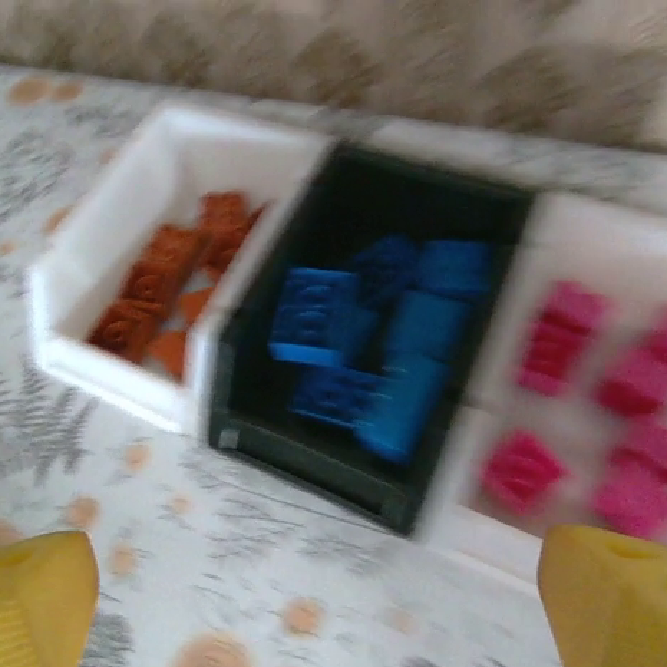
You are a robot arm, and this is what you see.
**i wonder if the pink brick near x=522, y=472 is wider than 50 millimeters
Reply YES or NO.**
NO

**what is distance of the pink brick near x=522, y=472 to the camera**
It's about 10.9 inches away.

